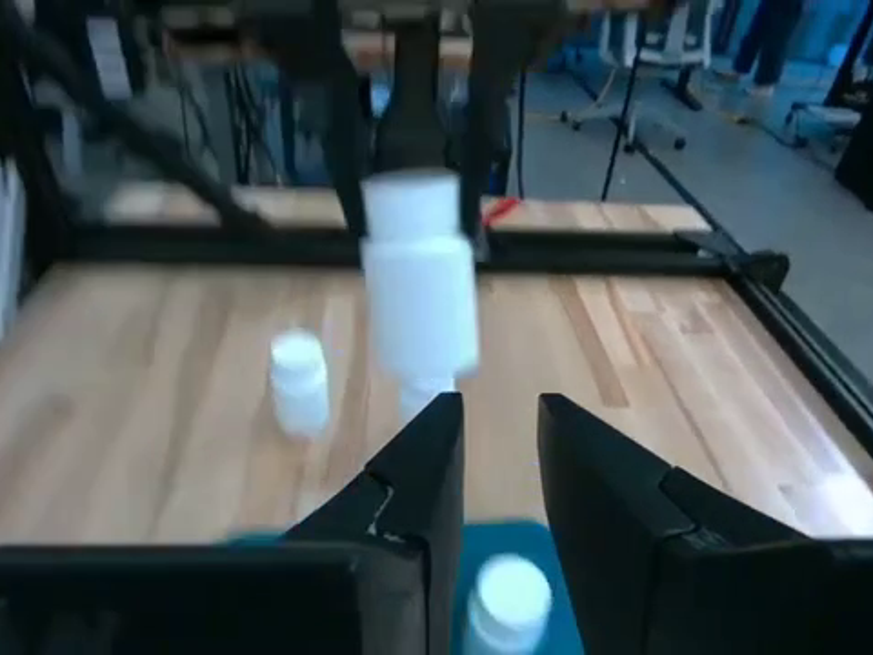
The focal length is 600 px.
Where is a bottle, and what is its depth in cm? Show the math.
Position in the image: (510, 599)
Edges: (468, 604), (550, 604)
Apparent size = 550 - 468 = 82 px
Real size: about 4.0 cm
Distance from the camera = focal length * real size / apparent size = 600 * 4.0 / 82 = 29.3 cm
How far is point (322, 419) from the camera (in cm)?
45.8
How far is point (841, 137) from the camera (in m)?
3.79
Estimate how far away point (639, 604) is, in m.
0.07
